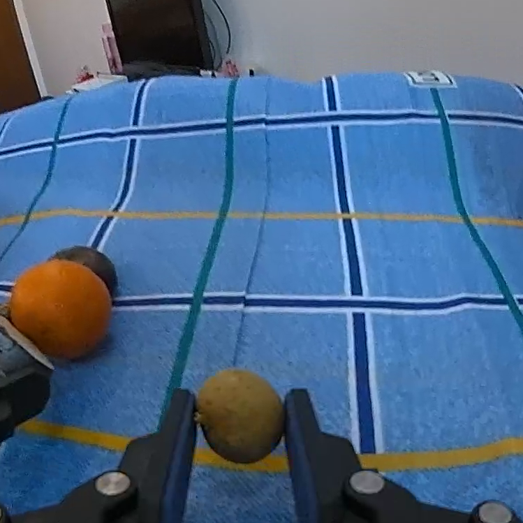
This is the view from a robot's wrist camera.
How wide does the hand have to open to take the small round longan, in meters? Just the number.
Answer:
0.023
